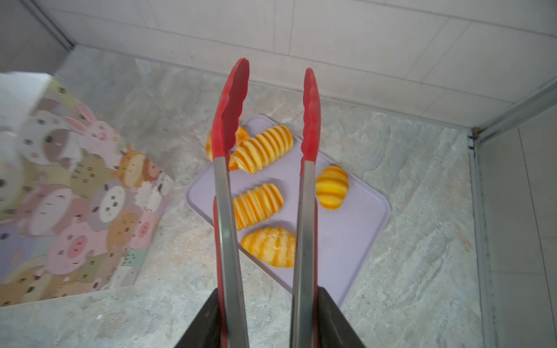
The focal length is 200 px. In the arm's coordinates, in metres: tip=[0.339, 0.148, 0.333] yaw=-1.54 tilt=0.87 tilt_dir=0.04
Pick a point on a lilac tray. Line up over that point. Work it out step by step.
Lilac tray: pixel (349, 226)
Spot straight below the gripper: (269, 283)
Error right in the picture ~ 0.169 m
Error up in the picture ~ 0.100 m
Picture right, in the arm's axes = (cos(yaw), sin(yaw)) = (cos(-1.54), sin(-1.54)) = (0.031, -1.000)
Picture up, in the arm's axes = (-sin(yaw), cos(yaw)) = (1.000, 0.031)
Move = error right * picture right + error up * picture up = 0.169 * (0.031, -1.000) + 0.100 * (1.000, 0.031) = (0.105, -0.166) m
Goal = tip + move = (0.339, 0.148) + (0.105, -0.166) = (0.444, -0.018) m
Distance to move = sqrt(0.105**2 + (-0.166)**2) = 0.196 m
Lined up before moving (within 0.02 m)? 0.196 >= 0.02, so no
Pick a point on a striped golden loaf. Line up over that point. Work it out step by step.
Striped golden loaf: pixel (269, 243)
Spot straight below the gripper: (269, 283)
Error right in the picture ~ 0.002 m
Error up in the picture ~ 0.063 m
Picture right, in the arm's axes = (cos(yaw), sin(yaw)) = (cos(-1.54), sin(-1.54)) = (0.031, -1.000)
Picture up, in the arm's axes = (-sin(yaw), cos(yaw)) = (1.000, 0.031)
Move = error right * picture right + error up * picture up = 0.002 * (0.031, -1.000) + 0.063 * (1.000, 0.031) = (0.063, 0.000) m
Goal = tip + move = (0.339, 0.148) + (0.063, 0.000) = (0.402, 0.148) m
Distance to move = sqrt(0.063**2 + 0.000**2) = 0.063 m
Lined up before moving (within 0.02 m)? 0.063 >= 0.02, so no
